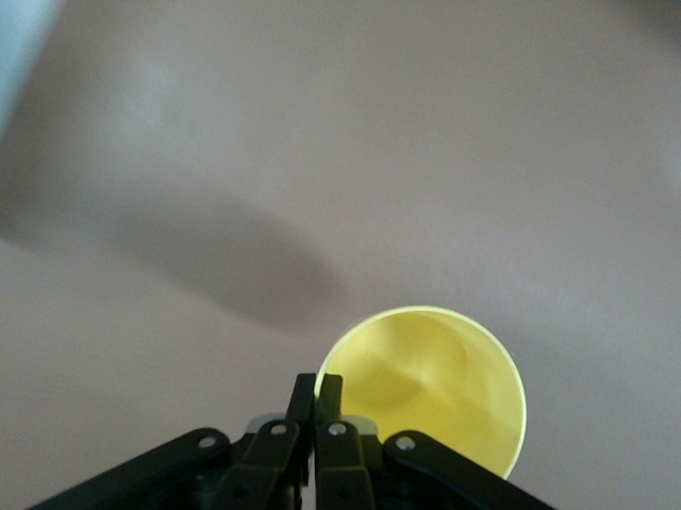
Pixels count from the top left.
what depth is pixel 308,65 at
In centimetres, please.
Roughly 28.5 cm from the viewpoint.
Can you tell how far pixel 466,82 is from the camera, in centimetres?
I'd say 29.4 cm.
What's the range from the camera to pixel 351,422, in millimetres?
Pixel 351,422 sits about 134 mm away.
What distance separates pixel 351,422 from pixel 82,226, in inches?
I'd say 10.0 in.
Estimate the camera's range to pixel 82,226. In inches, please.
11.4 in, roughly.
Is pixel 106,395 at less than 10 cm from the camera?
No
